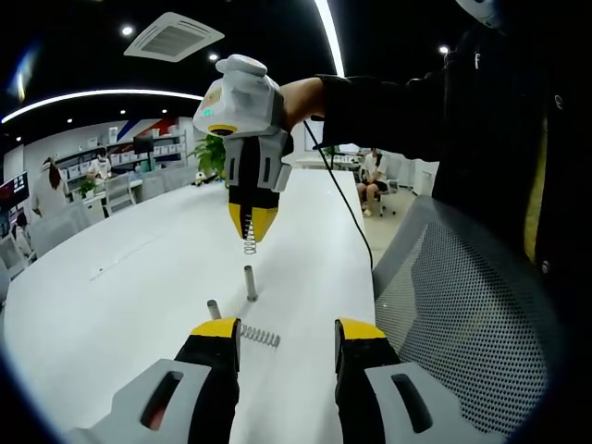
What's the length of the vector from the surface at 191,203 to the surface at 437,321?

0.940 meters.

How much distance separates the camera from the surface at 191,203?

0.821 meters.

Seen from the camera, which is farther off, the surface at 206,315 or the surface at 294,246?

The surface at 294,246.

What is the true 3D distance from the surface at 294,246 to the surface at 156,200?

1.003 meters.

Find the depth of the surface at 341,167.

3.052 meters.

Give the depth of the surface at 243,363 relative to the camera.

0.180 meters.

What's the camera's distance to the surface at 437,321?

0.150 meters.

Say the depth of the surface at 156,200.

0.970 meters.

